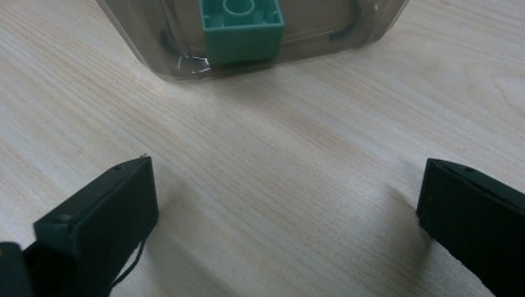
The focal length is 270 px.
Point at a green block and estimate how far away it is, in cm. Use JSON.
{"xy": [243, 22], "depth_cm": 10.7}
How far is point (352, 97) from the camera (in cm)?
12.0
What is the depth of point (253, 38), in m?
0.108
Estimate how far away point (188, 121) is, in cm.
11.5
